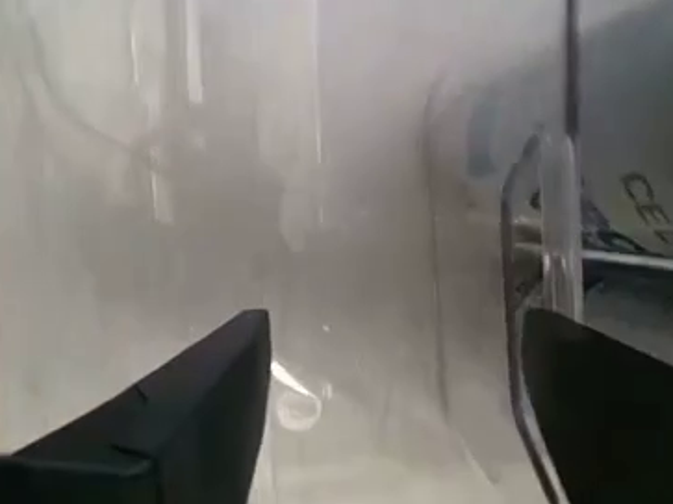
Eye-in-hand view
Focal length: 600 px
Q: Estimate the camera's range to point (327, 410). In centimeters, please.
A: 21.2
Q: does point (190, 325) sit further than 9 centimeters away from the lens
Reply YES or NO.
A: YES
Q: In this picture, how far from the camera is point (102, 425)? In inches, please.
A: 2.6
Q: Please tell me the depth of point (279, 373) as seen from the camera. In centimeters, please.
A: 20.8
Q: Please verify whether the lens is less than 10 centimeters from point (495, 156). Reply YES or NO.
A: NO
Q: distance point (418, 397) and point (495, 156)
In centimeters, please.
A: 9.1
